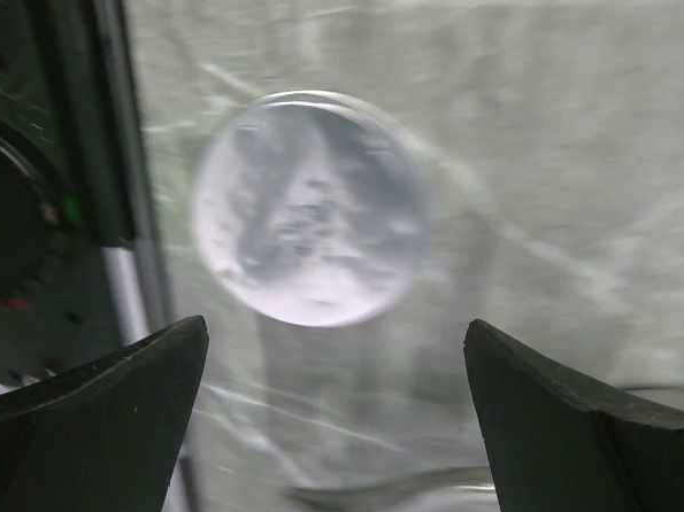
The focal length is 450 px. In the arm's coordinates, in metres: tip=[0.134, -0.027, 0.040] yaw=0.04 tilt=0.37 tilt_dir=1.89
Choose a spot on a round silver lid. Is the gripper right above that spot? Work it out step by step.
Round silver lid: pixel (309, 215)
Going straight down, the gripper lands at: (343, 284)
Error right in the image ≈ -0.013 m
Error up in the image ≈ 0.026 m
Image right, in the arm's axes = (cos(yaw), sin(yaw)) = (cos(0.04), sin(0.04)) = (0.999, 0.040)
Image up, in the arm's axes = (-sin(yaw), cos(yaw)) = (-0.040, 0.999)
Move = error right * image right + error up * image up = -0.013 * (0.999, 0.040) + 0.026 * (-0.040, 0.999) = (-0.014, 0.025) m
Goal = tip + move = (0.134, -0.027) + (-0.014, 0.025) = (0.120, -0.002) m
Length of the move = sqrt((-0.014)^2 + 0.025^2) = 0.029 m
Lined up (within 0.02 m)? 0.029 >= 0.02, so no
